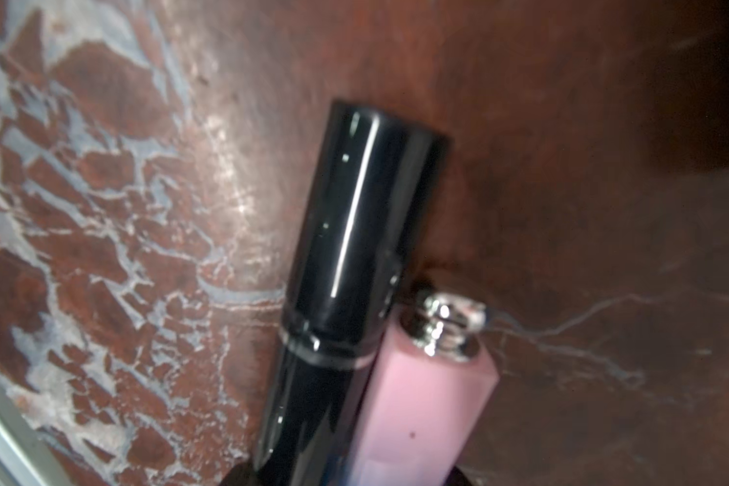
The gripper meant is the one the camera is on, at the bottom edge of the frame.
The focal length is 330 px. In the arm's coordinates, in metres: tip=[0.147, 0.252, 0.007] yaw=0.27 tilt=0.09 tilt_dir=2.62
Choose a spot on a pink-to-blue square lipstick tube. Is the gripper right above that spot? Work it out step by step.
Pink-to-blue square lipstick tube: at (412, 425)
Going straight down, the gripper lands at: (344, 478)
Offset right in the picture ≈ 0.014 m
Offset up in the picture ≈ 0.036 m
Picture right, in the arm's axes = (cos(yaw), sin(yaw)) = (cos(0.27), sin(0.27)) = (0.964, 0.267)
Picture up, in the arm's axes = (-sin(yaw), cos(yaw)) = (-0.267, 0.964)
Move = offset right × picture right + offset up × picture up = 0.014 × (0.964, 0.267) + 0.036 × (-0.267, 0.964) = (0.004, 0.038) m
Target = tip + move = (0.147, 0.252) + (0.004, 0.038) = (0.151, 0.290) m
Distance to move = √(0.004² + 0.038²) = 0.038 m
Lined up (within 0.02 m)? 0.038 ≥ 0.02, so no
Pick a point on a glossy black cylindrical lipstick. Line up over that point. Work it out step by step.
Glossy black cylindrical lipstick: at (352, 279)
Going straight down, the gripper lands at: (344, 478)
Offset right in the picture ≈ 0.002 m
Offset up in the picture ≈ 0.063 m
Picture right, in the arm's axes = (cos(yaw), sin(yaw)) = (cos(0.27), sin(0.27)) = (0.964, 0.267)
Picture up, in the arm's axes = (-sin(yaw), cos(yaw)) = (-0.267, 0.964)
Move = offset right × picture right + offset up × picture up = 0.002 × (0.964, 0.267) + 0.063 × (-0.267, 0.964) = (-0.015, 0.061) m
Target = tip + move = (0.147, 0.252) + (-0.015, 0.061) = (0.132, 0.313) m
Distance to move = √((-0.015)² + 0.061²) = 0.063 m
Already lined up (within 0.02 m)? 0.063 ≥ 0.02, so no
